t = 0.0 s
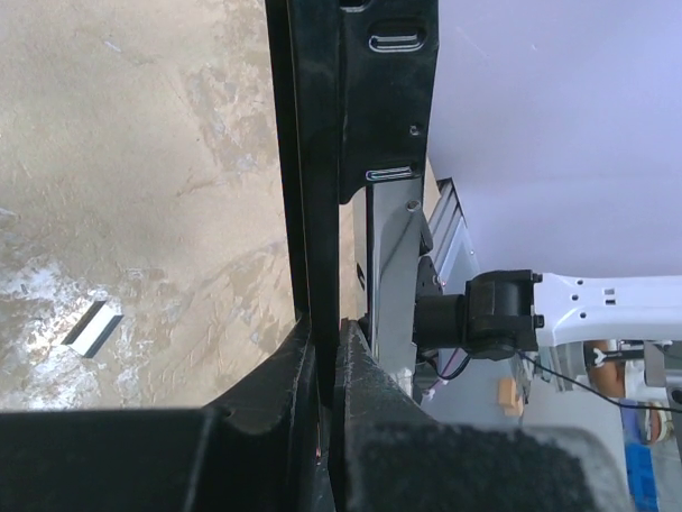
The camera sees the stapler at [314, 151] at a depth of 83 millimetres.
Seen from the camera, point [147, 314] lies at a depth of 249 millimetres.
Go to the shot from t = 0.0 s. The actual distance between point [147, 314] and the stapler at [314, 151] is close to 203 millimetres.
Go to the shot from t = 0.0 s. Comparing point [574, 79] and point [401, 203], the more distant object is point [574, 79].
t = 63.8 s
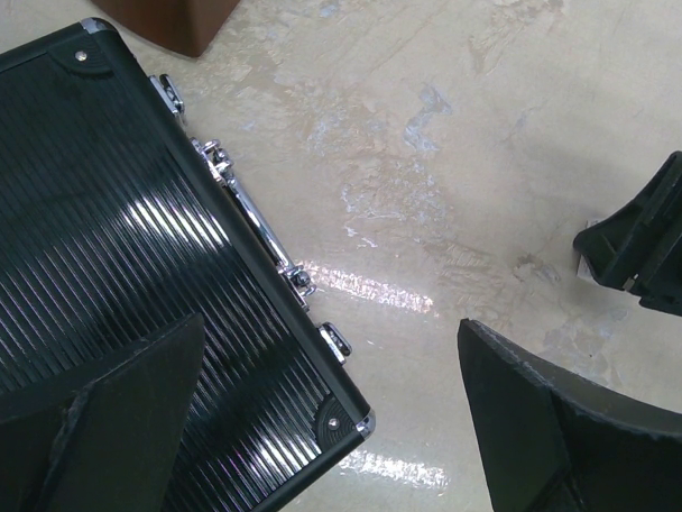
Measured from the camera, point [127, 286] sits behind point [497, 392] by 130 millimetres.
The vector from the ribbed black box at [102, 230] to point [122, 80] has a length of 86 millimetres.
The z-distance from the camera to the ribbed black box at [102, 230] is 239 millimetres.
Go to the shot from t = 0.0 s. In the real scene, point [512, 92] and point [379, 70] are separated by 606 millimetres, point to point.
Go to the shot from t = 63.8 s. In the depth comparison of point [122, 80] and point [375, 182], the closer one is point [122, 80].
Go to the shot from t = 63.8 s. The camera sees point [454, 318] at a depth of 343 millimetres.
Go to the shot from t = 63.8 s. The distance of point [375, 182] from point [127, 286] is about 190 millimetres.
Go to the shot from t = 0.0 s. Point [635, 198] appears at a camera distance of 623 millimetres.
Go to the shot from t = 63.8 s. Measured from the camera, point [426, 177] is 351 millimetres away.
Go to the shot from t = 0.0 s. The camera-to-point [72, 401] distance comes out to 211 millimetres.
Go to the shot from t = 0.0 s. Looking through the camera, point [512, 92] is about 602 millimetres away.
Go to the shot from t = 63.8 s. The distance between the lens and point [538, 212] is 369 millimetres.
